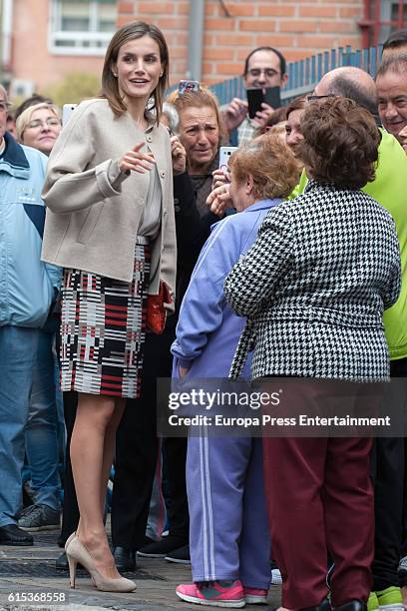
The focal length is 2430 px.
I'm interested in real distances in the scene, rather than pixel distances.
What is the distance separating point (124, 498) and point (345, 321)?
224cm

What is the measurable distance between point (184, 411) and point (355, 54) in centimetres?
492

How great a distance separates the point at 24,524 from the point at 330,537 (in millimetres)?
4221

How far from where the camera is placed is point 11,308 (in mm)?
11694

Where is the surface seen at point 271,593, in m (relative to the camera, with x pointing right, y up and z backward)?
(0.28, -1.19, -10.08)

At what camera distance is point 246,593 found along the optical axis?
9624 millimetres

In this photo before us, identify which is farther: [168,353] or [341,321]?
[168,353]

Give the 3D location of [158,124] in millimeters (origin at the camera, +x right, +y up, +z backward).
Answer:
(-193, 770, -10357)

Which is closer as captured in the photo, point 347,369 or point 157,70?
point 347,369

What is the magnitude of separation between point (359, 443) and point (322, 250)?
741 mm

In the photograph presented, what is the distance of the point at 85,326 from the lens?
9.73 meters

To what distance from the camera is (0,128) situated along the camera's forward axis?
466 inches

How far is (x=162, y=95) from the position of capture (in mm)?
10434

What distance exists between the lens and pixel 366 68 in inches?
542

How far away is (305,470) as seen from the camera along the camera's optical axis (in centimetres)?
854

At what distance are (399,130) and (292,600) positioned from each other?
7.94ft

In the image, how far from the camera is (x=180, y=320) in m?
9.65

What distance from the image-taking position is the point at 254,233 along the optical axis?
9.53 metres

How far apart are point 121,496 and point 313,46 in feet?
30.0

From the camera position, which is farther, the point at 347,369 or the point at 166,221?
the point at 166,221

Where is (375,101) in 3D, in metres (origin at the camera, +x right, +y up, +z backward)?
(0.74, 0.88, -10.49)
